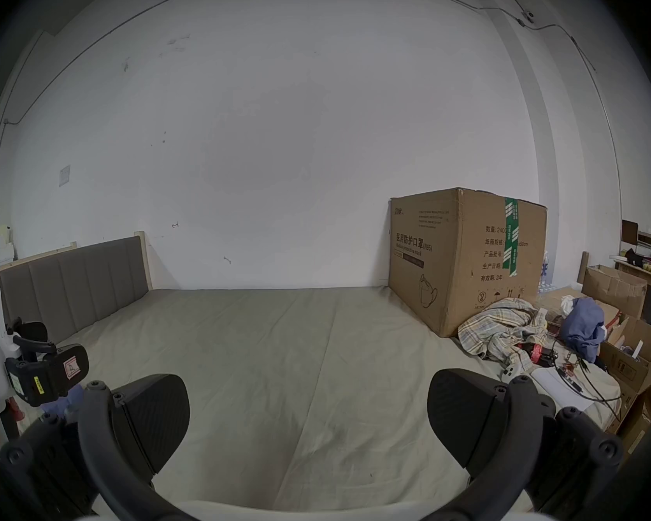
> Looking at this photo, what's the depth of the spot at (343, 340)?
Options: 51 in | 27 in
27 in
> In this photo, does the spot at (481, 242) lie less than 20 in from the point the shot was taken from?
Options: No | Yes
No
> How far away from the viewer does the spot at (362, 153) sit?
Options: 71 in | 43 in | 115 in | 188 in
43 in
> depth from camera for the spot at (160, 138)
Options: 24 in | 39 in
39 in
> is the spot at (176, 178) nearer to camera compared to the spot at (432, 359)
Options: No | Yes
No
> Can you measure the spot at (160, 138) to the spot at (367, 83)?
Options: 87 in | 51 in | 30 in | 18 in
51 in
